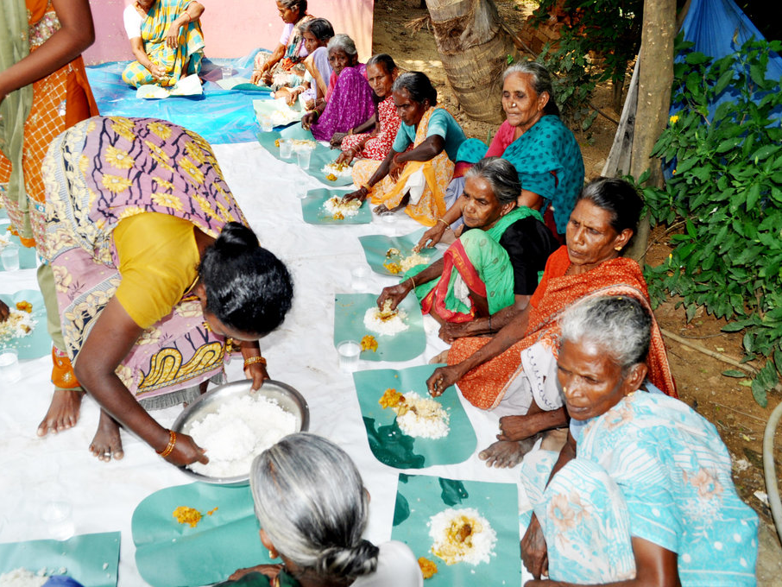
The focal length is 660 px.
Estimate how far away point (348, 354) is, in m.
2.147
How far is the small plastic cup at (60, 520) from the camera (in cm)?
164.0
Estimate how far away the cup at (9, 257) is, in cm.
265.6
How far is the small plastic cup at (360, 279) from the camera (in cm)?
257.3
